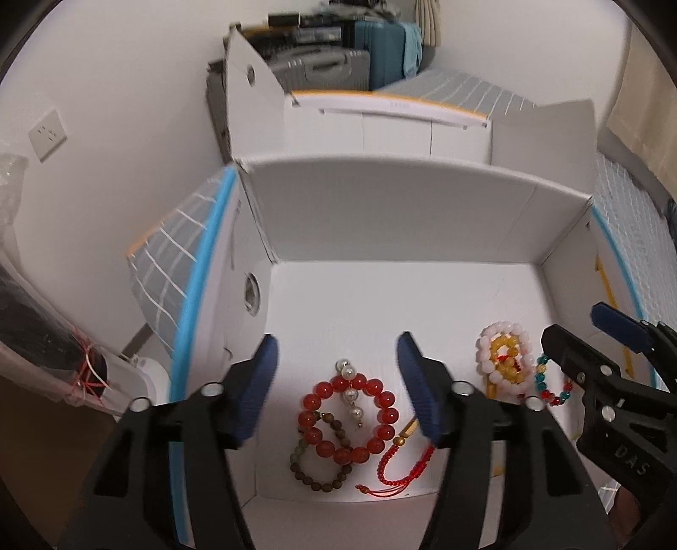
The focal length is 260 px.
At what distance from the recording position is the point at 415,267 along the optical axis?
10.12 inches

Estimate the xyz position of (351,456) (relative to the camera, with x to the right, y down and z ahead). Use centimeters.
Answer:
(1.1, 13.3, 16.1)

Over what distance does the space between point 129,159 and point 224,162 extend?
1.076 feet

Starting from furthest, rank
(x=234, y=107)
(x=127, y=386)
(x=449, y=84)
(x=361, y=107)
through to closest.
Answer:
(x=449, y=84), (x=127, y=386), (x=361, y=107), (x=234, y=107)

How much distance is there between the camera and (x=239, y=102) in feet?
0.505

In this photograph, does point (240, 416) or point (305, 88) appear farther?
point (305, 88)

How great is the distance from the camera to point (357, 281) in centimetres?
24.8

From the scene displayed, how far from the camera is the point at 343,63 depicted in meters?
0.542

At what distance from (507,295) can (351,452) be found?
220mm

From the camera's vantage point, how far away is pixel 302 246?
238mm

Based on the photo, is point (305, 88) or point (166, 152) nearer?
point (305, 88)

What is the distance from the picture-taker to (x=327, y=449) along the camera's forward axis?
161mm

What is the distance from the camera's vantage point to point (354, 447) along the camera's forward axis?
0.561 feet

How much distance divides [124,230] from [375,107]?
2.293 feet

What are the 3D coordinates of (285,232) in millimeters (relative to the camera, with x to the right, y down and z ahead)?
(-44, -39, 221)

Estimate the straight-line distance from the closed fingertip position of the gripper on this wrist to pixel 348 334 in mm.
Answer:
92

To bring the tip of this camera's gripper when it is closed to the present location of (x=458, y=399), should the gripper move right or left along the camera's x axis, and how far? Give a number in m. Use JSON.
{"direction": "right", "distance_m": 0.038}

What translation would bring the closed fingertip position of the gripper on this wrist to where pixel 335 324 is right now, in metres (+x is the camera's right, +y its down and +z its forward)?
(-0.001, 0.006, 0.096)

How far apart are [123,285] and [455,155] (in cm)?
91.8

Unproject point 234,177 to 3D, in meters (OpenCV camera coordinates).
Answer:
(-0.067, -0.065, 0.152)

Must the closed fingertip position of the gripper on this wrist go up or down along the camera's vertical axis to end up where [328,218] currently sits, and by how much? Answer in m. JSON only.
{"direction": "up", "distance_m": 0.083}

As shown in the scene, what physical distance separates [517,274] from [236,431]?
12.27 inches

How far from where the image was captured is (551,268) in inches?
9.45

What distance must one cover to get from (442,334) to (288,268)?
16.0cm

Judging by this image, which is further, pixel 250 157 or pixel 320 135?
pixel 320 135

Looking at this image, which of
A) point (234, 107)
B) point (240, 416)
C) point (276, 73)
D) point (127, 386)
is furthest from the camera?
point (127, 386)

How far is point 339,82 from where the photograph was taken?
0.567 meters
